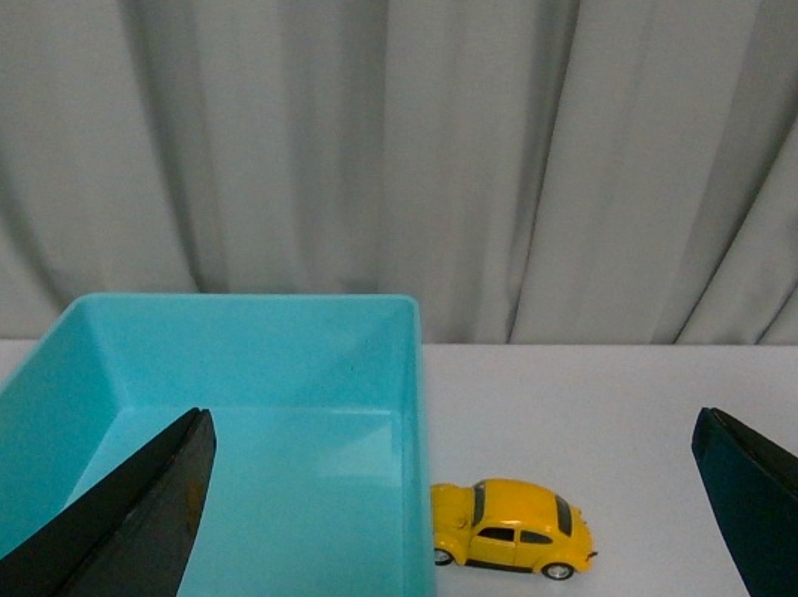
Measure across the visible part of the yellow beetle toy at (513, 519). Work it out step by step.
True size ≈ 5.0 cm
Opposite edges: (507, 569), (519, 481)
Size in the image = sqrt((519 - 507)^2 + (569 - 481)^2) = 89 px
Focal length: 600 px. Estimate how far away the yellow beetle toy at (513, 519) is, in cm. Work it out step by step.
Depth = focal length * true size / size in the image = 600 * 5.0 / 89 = 33.7 cm
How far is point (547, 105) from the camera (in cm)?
44.2
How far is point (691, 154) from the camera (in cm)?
43.5
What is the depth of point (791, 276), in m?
0.515
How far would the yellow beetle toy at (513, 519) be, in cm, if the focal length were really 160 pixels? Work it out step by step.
Depth = focal length * true size / size in the image = 160 * 5.0 / 89 = 9.0 cm
